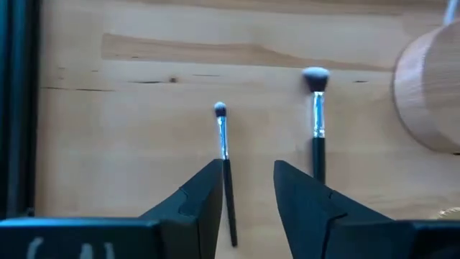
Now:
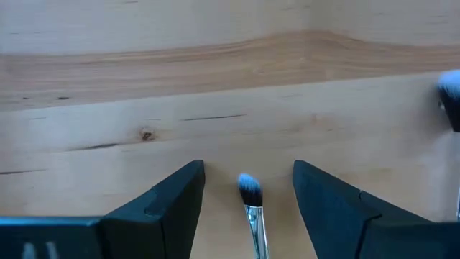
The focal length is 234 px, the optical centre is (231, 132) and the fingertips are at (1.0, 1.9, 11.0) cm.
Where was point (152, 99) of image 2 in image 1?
[178, 64]
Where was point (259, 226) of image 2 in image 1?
[222, 127]
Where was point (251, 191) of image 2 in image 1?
[220, 110]
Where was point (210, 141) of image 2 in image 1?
[203, 85]
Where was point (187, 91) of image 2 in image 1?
[194, 62]
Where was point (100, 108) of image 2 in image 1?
[152, 64]
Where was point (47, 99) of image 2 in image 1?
[126, 56]
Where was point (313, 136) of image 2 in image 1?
[249, 89]
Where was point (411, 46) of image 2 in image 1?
[289, 56]
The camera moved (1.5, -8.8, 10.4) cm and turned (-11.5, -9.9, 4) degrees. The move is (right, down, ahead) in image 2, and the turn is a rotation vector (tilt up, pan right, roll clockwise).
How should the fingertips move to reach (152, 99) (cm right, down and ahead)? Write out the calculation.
Same point in image 1: (178, 64)
Lens distortion: small
With the camera's turn undone = (178, 64) rotated by (11.5, 9.9, -4) degrees = (210, 15)
Disparity in y = 15 - 99 = -84 px
Pixels from centre = 15 - 132 = -117 px
Depth = (focal length × move down - pixels from centre × move ahead) / disparity = (234 × (-8.8) - (-117) × 10.4) / (-84) = (-2059.2 - (-1216.8)) / (-84) = -842.4 / (-84) = 10.0 cm
Right of the camera = (x - centre x) × depth / focal length = (152 - 231) × 10.0 / 234 = -3.4 cm
Down from the camera = (y - centre y) × depth / focal length = (99 - 132) × 10.0 / 234 = -1.4 cm
From the fingertips = (right, down, depth) - fingertips = (-3.4, -1.4, 10.0) - (1.0, 1.9, 11.0) = (-4.4, -3.3, -1.0) cm
Between the fingers? no
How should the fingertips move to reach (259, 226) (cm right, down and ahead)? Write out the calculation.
Same point in image 1: (222, 127)
Lens distortion: small
With the camera's turn undone = (222, 127) rotated by (11.5, 9.9, -4) degrees = (261, 78)
Disparity in y = 78 - 226 = -148 px
Pixels from centre = 78 - 132 = -54 px
Depth = (focal length × move down - pixels from centre × move ahead) / disparity = (234 × (-8.8) - (-54) × 10.4) / (-148) = (-2059.2 - (-561.6)) / (-148) = -1497.6 / (-148) = 10.1 cm
Right of the camera = (x - centre x) × depth / focal length = (259 - 231) × 10.1 / 234 = 1.2 cm
Down from the camera = (y - centre y) × depth / focal length = (226 - 132) × 10.1 / 234 = 4.1 cm
From the fingertips = (right, down, depth) - fingertips = (1.2, 4.1, 10.1) - (1.0, 1.9, 11.0) = (0.2, 2.2, -0.9) cm
Between the fingers? maybe
